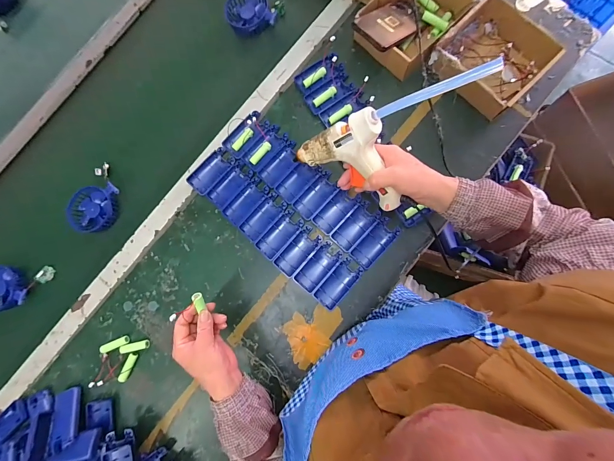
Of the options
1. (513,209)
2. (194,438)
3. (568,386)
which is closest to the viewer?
(568,386)

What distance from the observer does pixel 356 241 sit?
0.507 metres

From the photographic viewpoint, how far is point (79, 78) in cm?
63.2

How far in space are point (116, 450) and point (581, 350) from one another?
24.80 inches

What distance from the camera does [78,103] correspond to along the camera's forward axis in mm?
627

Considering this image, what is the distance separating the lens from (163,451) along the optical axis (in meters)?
0.496

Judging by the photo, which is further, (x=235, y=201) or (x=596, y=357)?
(x=235, y=201)

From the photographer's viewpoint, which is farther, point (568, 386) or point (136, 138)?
point (136, 138)

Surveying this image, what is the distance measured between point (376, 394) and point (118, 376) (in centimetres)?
47.9

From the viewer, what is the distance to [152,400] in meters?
0.520

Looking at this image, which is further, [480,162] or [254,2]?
[254,2]

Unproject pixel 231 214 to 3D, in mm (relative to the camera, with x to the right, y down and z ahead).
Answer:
(-141, -31, 539)

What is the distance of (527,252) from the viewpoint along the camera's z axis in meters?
0.358

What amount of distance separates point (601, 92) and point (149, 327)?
145.7 cm

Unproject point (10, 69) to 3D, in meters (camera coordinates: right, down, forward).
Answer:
(-0.692, -0.375, 0.666)

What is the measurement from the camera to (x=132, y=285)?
0.546 metres

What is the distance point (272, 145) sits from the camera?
0.546 metres

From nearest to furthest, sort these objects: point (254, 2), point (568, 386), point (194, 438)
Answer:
point (568, 386) → point (194, 438) → point (254, 2)

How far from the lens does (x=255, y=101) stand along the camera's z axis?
56.3cm

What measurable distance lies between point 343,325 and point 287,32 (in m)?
0.587

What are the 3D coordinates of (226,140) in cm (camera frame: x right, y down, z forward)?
(-15.4, -17.2, 54.7)

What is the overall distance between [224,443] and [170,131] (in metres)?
0.579

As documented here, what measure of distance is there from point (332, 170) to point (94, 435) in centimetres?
61.2
